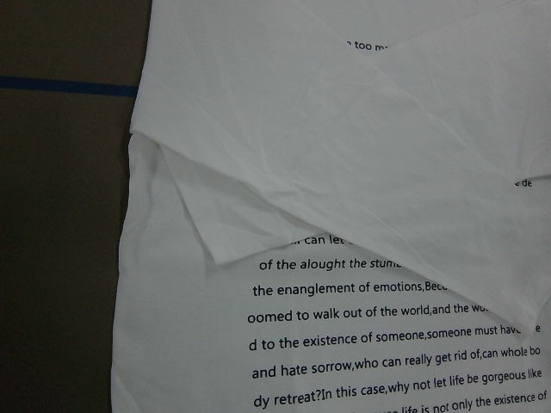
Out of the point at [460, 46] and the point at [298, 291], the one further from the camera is the point at [460, 46].
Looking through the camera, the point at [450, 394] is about 38.1 cm away.
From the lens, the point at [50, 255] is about 30.9 cm away.
